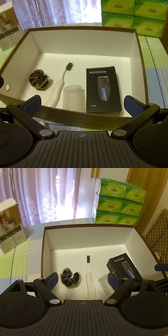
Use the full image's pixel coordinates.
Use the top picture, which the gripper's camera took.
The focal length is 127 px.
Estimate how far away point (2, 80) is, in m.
0.154
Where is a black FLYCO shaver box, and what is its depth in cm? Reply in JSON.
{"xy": [102, 87], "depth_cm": 30.1}
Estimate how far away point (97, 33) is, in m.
0.363
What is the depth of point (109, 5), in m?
0.435
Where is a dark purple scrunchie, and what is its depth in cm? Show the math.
Location: (39, 79)
Edges: (32, 72), (46, 87)
Span in pixels = √((46 - 32)² + (87 - 72)²) = 21 px
Actual span ≈ 6.0 cm
Depth = focal length × actual span / span in pixels = 127 × 6.0 / 21 = 36.3 cm
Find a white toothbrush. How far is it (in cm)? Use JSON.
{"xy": [59, 86], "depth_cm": 36.9}
